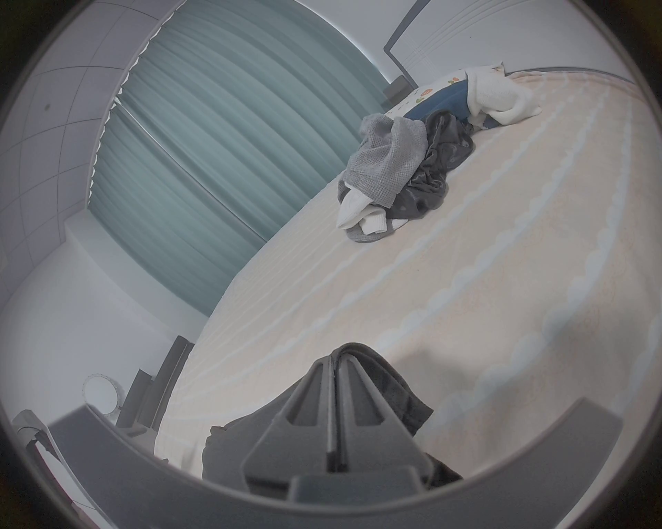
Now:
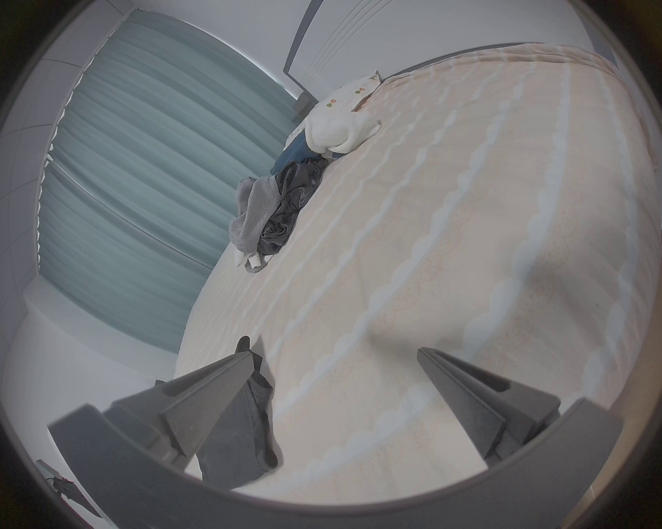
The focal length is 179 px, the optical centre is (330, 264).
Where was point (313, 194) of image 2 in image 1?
[468, 156]
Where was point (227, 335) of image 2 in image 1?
[299, 326]
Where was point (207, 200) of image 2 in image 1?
[277, 170]
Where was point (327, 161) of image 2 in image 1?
[474, 129]
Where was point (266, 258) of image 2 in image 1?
[394, 223]
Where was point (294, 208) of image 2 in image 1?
[441, 167]
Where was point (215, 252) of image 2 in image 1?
[274, 226]
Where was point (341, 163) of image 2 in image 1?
[503, 133]
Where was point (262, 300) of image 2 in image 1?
[402, 285]
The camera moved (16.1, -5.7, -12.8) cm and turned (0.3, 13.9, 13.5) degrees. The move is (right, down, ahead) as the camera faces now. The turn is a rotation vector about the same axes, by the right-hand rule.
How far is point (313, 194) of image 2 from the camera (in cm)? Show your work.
Same point in image 1: (468, 156)
Lens distortion: too large to triangulate
Depth ≈ 39.6 cm
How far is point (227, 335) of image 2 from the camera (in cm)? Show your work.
Same point in image 1: (299, 326)
Lens distortion: too large to triangulate
Depth ≈ 37.6 cm
